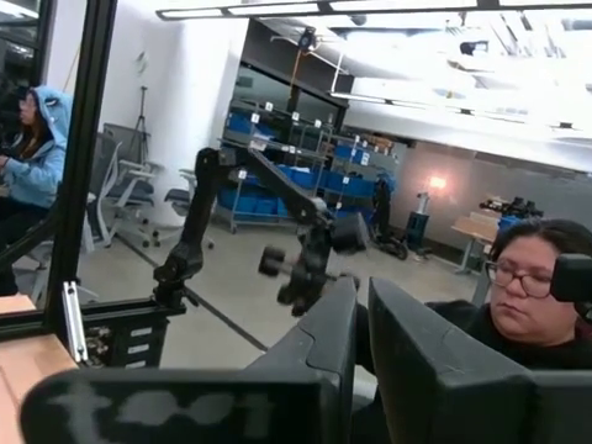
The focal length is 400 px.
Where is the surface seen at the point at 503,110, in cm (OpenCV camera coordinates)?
(244.1, -131.1, 448.7)

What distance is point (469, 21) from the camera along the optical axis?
328.9cm

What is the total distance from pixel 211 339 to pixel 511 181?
4.01 m

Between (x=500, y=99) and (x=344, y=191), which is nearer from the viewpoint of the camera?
(x=500, y=99)

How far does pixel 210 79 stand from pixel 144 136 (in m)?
0.97

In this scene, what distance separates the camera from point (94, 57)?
721mm

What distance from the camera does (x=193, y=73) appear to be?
4.54 meters

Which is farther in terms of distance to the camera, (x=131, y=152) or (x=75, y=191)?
(x=131, y=152)

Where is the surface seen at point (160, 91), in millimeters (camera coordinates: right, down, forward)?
(-1447, -1407, 4452)

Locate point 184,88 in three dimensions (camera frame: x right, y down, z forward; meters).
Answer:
(-1.218, -1.477, 4.526)

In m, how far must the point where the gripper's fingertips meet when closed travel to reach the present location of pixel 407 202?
5.58

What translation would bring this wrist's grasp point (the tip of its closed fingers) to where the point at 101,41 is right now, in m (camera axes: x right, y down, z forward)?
(-0.354, -0.333, 0.611)

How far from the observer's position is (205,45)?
4553 mm

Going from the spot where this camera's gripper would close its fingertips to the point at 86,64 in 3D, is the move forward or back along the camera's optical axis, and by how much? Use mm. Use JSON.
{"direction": "forward", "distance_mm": 612}

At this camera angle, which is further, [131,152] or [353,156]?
[353,156]

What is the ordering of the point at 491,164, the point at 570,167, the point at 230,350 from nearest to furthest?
the point at 230,350, the point at 570,167, the point at 491,164

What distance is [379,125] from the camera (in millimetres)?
5595

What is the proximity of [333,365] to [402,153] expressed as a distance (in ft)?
18.78

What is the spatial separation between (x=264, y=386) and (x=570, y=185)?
17.631 feet

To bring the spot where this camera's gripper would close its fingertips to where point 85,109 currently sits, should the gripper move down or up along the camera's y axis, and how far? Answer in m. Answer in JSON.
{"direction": "up", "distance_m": 0.219}

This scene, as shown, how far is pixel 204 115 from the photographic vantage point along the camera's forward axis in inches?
182.26

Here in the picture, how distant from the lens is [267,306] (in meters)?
3.35

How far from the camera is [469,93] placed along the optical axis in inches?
185.77

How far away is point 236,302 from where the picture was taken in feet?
10.78

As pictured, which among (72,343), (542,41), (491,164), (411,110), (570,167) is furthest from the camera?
(411,110)

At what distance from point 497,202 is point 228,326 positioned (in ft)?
12.05

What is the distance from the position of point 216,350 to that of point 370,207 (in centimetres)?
367.3
